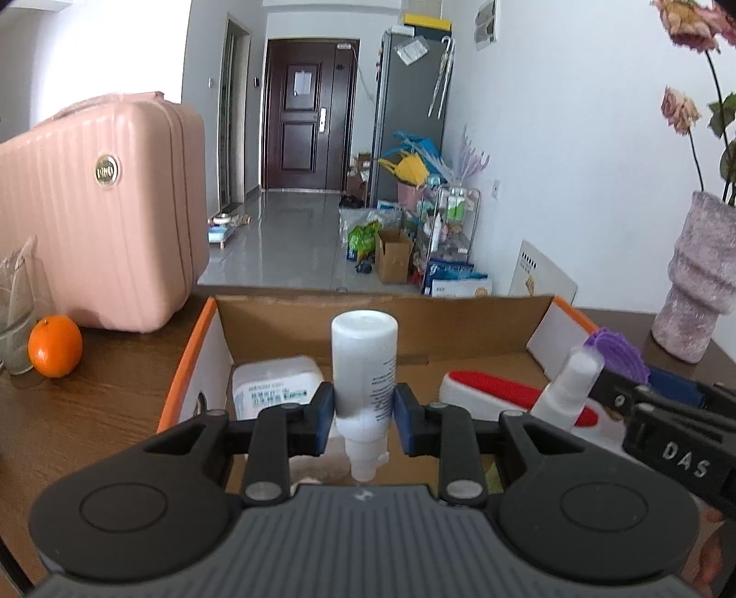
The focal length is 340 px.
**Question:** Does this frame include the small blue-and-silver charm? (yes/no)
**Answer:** No

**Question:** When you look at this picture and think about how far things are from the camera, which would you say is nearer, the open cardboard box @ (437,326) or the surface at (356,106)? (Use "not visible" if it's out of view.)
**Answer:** The open cardboard box @ (437,326)

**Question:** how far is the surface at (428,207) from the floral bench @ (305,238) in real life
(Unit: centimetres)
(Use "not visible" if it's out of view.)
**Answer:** not visible

